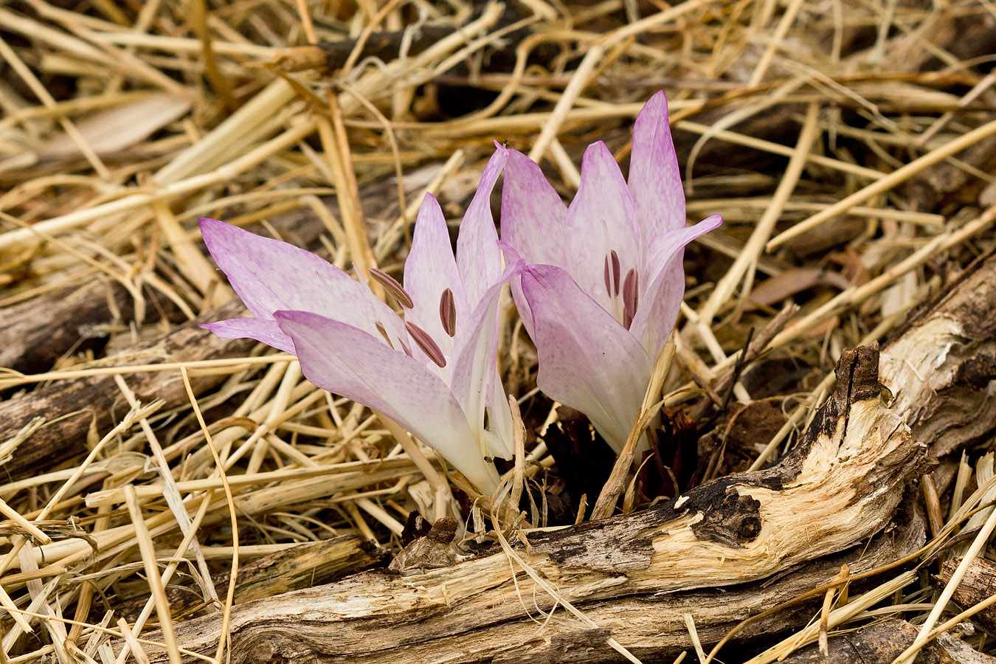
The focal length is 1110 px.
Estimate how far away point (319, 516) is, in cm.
26.3
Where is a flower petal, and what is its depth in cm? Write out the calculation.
Position in the image: (387, 387)
Opposite edges: (278, 312), (497, 475)
Span in the image = √((497 − 278)² + (475 − 312)²) = 273 px
True span ≈ 4.4 cm
Distance = focal length × true span ÷ span in the image = 1110 × 4.4 ÷ 273 = 17.9 cm
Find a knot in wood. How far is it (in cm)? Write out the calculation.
Position in the image: (730, 520)
Opposite edges: (694, 533), (760, 509)
Span in the image = √((760 − 694)² + (533 − 509)²) = 70 px
True span ≈ 1.2 cm
Distance = focal length × true span ÷ span in the image = 1110 × 1.2 ÷ 70 = 19.0 cm
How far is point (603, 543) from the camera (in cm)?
19.6
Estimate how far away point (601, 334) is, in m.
0.189
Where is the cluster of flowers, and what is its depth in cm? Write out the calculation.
Position in the image: (455, 299)
Opposite edges: (220, 336), (718, 224)
Span in the image = √((718 − 220)² + (336 − 224)²) = 510 px
True span ≈ 8.9 cm
Distance = focal length × true span ÷ span in the image = 1110 × 8.9 ÷ 510 = 19.4 cm
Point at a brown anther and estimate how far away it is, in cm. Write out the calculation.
Position in the image: (629, 296)
Opposite edges: (628, 328), (632, 268)
Span in the image = √((632 − 628)² + (328 − 268)²) = 60 px
True span ≈ 1.1 cm
Distance = focal length × true span ÷ span in the image = 1110 × 1.1 ÷ 60 = 20.4 cm
